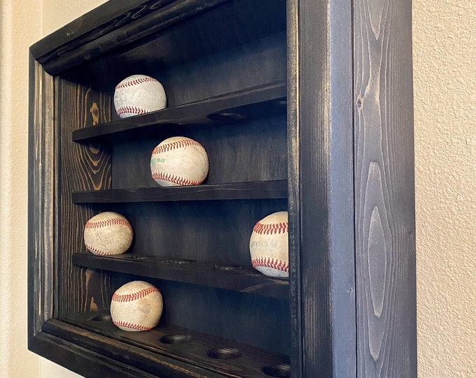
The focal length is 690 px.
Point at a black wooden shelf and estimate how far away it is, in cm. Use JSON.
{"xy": [197, 114], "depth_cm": 87.0}
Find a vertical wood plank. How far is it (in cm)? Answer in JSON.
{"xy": [40, 198], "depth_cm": 106.8}
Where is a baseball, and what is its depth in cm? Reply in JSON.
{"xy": [271, 245], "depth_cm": 81.5}
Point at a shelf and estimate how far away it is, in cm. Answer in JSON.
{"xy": [169, 348], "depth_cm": 90.2}
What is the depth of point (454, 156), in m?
0.794
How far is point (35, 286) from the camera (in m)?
1.058
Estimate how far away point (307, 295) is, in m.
0.704
